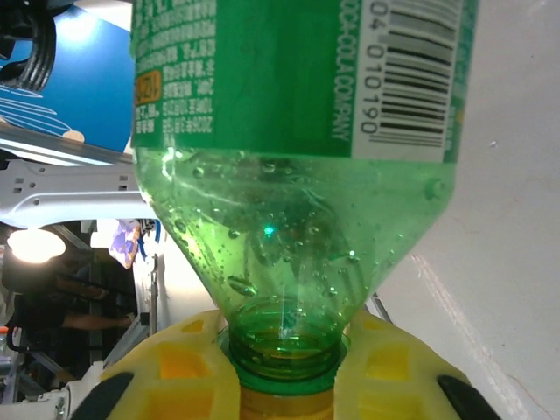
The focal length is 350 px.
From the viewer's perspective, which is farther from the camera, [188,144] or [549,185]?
[549,185]

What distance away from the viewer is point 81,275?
3.411 metres

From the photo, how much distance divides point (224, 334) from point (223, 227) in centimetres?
3.1

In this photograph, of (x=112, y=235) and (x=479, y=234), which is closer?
(x=479, y=234)

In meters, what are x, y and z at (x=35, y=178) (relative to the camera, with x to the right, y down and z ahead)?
(-0.241, -0.032, 0.337)

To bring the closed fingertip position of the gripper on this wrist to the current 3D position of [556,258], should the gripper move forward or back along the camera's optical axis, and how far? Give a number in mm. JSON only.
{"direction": "forward", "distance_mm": 141}

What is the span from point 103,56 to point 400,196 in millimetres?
589

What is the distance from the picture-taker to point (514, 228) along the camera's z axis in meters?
0.256

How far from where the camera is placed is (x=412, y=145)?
6.3 centimetres

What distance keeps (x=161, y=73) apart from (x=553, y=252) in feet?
0.918

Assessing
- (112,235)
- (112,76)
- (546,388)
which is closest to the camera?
(546,388)

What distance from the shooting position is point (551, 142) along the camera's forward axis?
247 millimetres

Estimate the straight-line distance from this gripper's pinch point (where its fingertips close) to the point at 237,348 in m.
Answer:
0.023

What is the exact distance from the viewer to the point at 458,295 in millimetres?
279

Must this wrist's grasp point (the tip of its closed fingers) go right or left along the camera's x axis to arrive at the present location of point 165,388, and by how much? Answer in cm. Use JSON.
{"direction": "left", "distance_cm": 2.1}

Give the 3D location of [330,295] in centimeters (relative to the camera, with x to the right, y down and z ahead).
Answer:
(1.1, 1.8, 7.1)

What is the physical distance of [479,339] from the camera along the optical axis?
0.262 meters

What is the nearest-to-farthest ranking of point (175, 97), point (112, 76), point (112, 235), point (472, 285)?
point (175, 97), point (472, 285), point (112, 76), point (112, 235)

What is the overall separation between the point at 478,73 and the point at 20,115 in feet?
2.109

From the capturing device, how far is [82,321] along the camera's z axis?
3111 millimetres

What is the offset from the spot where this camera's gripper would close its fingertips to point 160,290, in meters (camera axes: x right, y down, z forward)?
(-0.250, 0.135, 0.630)

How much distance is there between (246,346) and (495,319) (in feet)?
0.840

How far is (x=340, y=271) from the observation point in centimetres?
6.9

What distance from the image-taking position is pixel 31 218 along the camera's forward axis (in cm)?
34.3

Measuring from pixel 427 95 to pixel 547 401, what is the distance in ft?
0.879

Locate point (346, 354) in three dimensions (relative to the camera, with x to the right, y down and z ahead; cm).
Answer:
(1.4, 3.0, 7.0)

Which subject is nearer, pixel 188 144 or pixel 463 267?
pixel 188 144
